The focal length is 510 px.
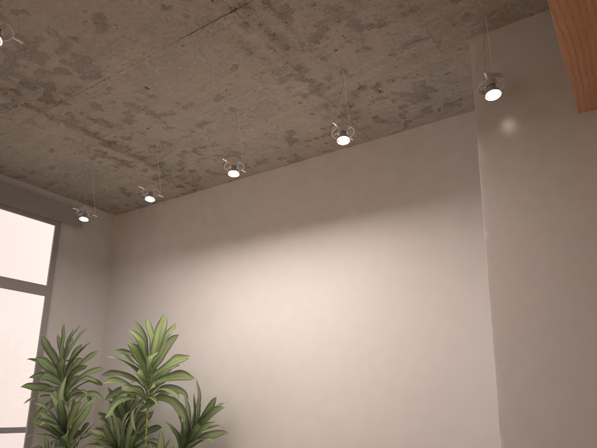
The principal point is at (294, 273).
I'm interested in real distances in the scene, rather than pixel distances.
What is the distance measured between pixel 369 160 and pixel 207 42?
1498 mm

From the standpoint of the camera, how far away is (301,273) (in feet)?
13.0

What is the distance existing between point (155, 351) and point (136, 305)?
1.45 metres

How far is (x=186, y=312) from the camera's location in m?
4.59

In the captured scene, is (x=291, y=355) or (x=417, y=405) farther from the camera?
(x=291, y=355)

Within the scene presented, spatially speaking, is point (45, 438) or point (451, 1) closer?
point (451, 1)

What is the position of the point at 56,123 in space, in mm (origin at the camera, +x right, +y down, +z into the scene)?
(-1722, -1083, 3718)

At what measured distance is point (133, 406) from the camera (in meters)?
4.17

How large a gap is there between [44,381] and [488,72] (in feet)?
14.2

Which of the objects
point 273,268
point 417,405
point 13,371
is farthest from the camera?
point 13,371

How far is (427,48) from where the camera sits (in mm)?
2859

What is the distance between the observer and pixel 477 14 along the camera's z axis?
2.61m

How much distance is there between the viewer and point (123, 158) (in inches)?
166

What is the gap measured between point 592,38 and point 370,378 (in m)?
2.29

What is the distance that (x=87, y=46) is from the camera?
2896 mm

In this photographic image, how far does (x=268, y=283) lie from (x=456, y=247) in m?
1.52

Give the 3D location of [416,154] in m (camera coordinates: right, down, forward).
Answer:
(0.86, -0.84, 3.62)

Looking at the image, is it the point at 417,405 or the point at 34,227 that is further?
the point at 34,227

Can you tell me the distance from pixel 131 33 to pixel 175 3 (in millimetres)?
365

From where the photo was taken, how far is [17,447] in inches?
173

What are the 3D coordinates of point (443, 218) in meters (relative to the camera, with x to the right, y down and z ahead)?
(0.98, -0.37, 3.40)

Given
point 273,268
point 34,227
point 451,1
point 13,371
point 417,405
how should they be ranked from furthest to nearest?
point 34,227, point 13,371, point 273,268, point 417,405, point 451,1

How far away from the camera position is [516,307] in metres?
2.35
